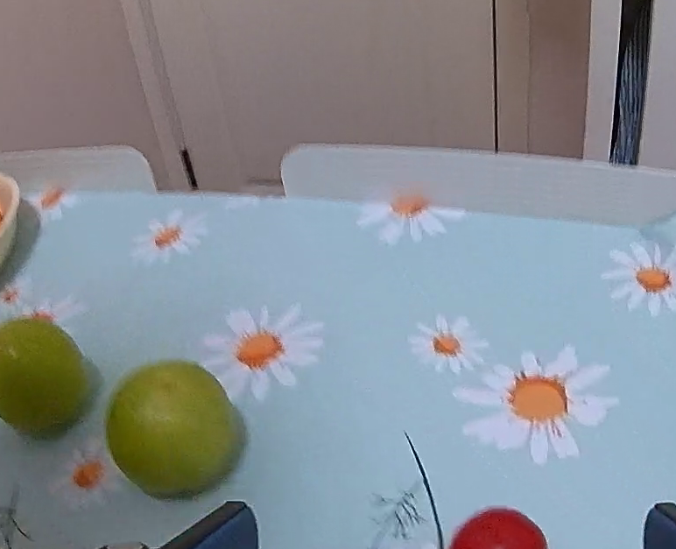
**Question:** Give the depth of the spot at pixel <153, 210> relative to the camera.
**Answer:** Around 43.9 centimetres

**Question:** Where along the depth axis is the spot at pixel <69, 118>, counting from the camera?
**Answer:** Around 128.7 centimetres

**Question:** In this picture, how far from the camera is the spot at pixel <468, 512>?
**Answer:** Around 22.6 centimetres

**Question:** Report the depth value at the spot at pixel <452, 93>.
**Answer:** Around 125.2 centimetres

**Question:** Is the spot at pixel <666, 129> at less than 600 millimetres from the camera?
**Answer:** Yep

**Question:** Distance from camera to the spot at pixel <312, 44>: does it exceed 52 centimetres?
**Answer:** Yep

